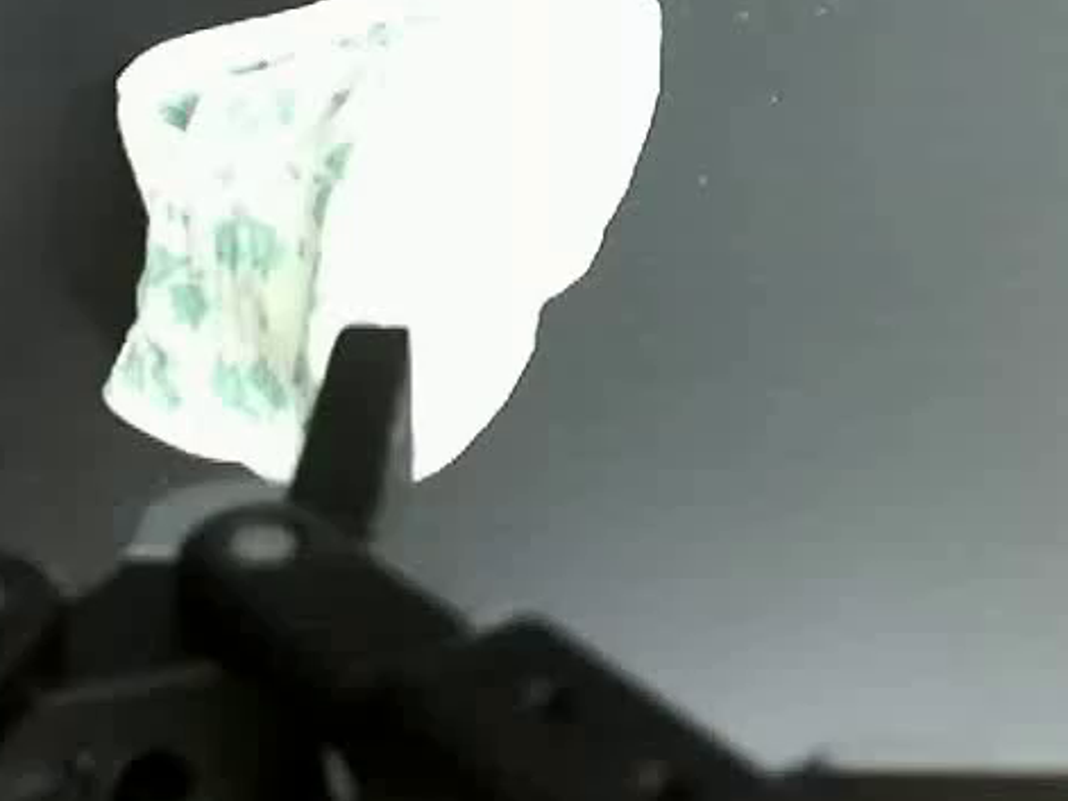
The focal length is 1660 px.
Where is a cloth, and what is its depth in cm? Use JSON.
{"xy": [382, 137], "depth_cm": 40.0}
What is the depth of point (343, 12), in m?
0.47
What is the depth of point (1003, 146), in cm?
55.8
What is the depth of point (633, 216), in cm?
53.4
